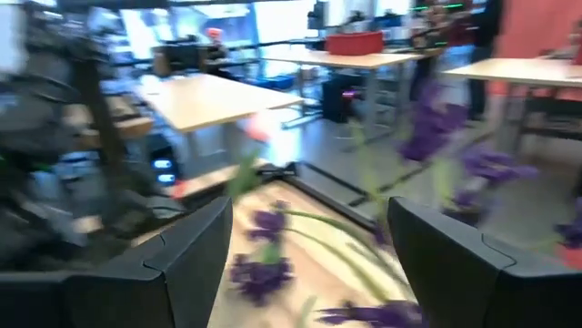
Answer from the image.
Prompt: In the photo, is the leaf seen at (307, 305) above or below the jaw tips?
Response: below

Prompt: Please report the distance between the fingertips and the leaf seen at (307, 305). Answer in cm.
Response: 41.6

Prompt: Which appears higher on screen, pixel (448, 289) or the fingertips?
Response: the fingertips

